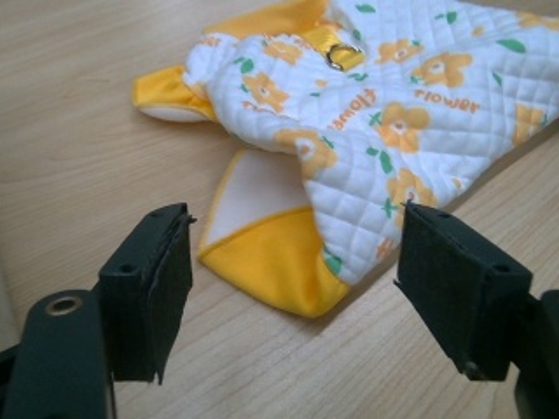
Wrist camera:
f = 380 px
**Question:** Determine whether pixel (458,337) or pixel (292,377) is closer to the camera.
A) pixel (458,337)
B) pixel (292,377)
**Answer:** A

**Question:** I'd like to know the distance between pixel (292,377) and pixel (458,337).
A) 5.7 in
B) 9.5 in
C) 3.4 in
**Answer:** C

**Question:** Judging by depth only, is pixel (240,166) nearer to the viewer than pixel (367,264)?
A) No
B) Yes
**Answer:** A

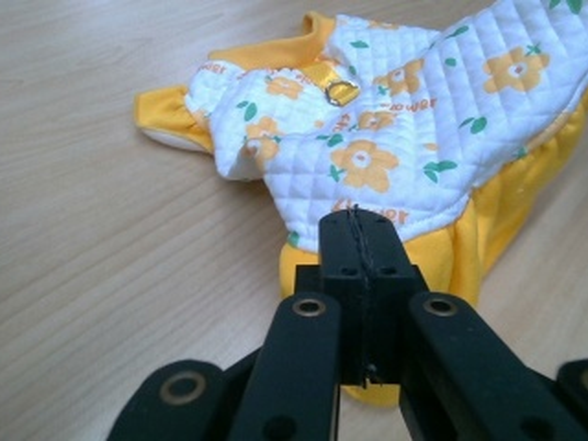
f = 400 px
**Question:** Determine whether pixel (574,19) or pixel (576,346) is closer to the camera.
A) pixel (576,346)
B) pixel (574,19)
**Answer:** B

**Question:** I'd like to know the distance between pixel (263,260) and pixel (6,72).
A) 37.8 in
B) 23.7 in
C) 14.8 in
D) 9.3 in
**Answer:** D

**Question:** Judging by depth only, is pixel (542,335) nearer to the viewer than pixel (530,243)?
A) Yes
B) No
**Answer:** A

